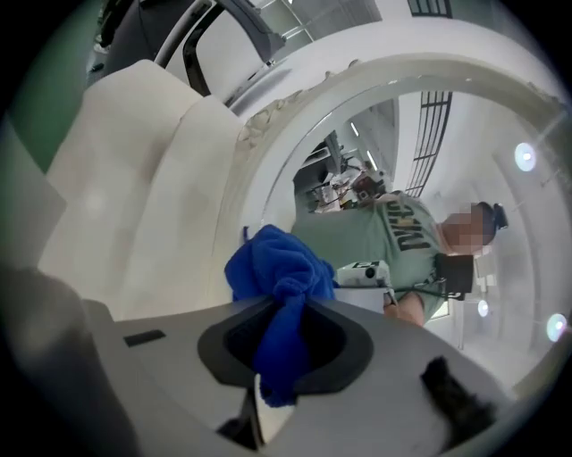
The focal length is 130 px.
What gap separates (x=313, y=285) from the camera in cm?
10.1

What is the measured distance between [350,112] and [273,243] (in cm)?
22.2

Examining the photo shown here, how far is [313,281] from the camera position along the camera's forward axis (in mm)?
101

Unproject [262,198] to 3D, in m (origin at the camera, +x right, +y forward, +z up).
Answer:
(-0.036, 0.181, 0.041)

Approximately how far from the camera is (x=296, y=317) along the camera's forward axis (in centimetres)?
8.2

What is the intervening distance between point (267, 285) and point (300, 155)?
6.83 inches

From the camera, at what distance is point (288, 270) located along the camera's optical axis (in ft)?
0.338

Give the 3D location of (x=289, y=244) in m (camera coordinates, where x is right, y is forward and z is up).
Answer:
(0.000, 0.113, -0.013)

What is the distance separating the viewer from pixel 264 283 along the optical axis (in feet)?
0.340

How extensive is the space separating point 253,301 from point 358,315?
0.069m

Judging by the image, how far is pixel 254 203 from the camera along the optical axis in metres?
0.179

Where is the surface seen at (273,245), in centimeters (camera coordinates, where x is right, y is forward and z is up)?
(-1.2, 11.2, -1.5)

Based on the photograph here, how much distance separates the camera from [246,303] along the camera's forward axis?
8.3 centimetres

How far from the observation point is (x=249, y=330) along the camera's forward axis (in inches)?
2.71

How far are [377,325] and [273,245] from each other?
0.298 ft

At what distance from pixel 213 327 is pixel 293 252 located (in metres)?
0.075

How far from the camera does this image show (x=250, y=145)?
0.217 metres
